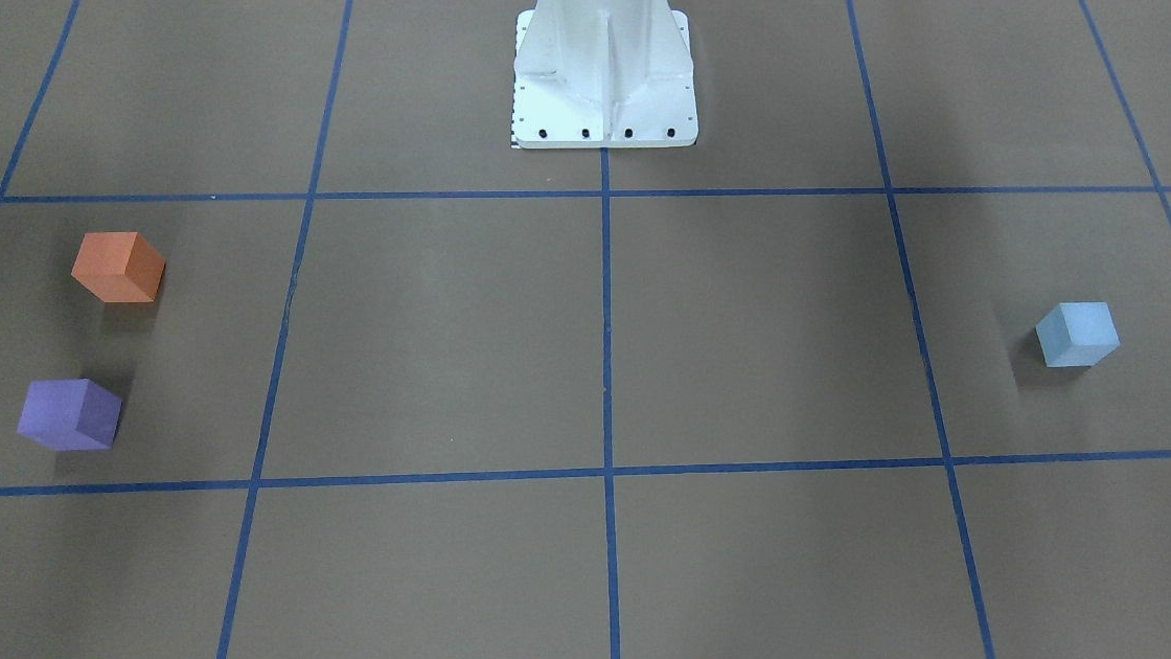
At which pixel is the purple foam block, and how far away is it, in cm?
(59, 414), 76.8 cm
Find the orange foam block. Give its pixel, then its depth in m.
(114, 267), 0.842 m
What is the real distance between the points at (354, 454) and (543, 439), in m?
0.214
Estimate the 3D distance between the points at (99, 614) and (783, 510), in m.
0.731
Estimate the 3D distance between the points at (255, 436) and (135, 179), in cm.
43.1
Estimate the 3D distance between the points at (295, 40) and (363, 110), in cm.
18.1
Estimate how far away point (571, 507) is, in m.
0.815
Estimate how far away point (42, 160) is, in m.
0.968
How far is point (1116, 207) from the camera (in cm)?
102.5
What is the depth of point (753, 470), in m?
0.844
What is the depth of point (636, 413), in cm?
86.1
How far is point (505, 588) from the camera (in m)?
0.775
